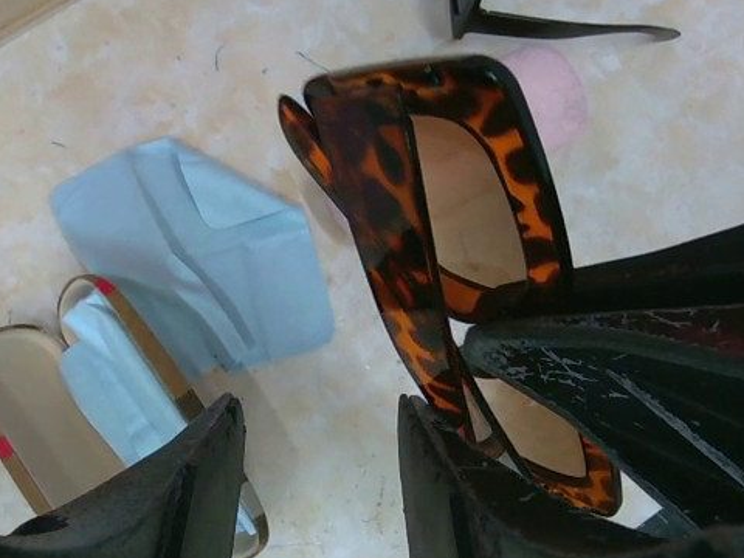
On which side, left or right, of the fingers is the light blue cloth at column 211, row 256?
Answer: left
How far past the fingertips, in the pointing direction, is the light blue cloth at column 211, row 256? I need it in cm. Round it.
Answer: 17
